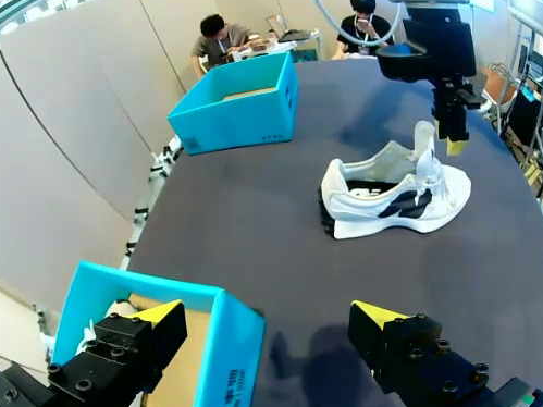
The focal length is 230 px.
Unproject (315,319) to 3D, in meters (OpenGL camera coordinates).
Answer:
(0.062, -0.161, -0.289)

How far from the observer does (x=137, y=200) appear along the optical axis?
5.394 feet

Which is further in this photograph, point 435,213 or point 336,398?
point 435,213

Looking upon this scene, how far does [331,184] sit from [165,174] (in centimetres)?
202.3

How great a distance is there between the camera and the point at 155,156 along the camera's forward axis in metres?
2.014

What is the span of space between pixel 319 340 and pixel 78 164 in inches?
61.33

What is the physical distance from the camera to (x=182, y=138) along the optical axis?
579 mm

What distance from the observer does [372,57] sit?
139.6cm

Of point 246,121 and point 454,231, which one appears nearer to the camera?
point 454,231

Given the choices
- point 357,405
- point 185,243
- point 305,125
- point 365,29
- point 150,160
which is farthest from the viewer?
point 150,160

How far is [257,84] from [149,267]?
0.717m

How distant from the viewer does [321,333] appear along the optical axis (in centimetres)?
27.4

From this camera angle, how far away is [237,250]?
0.393m

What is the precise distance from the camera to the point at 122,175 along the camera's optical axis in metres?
1.490

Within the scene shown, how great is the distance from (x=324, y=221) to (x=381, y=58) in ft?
0.888

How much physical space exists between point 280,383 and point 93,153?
165.8 cm

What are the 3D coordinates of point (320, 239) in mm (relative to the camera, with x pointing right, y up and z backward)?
(80, -59, -368)

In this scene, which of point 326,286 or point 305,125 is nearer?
point 326,286

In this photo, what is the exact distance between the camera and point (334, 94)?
0.670 metres

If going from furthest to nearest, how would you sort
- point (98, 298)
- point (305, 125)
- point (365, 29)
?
1. point (365, 29)
2. point (305, 125)
3. point (98, 298)

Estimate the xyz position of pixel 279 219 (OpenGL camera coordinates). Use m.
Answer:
(0.014, -0.028, -0.415)

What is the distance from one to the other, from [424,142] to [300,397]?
0.410 metres

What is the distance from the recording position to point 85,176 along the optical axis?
1105 mm
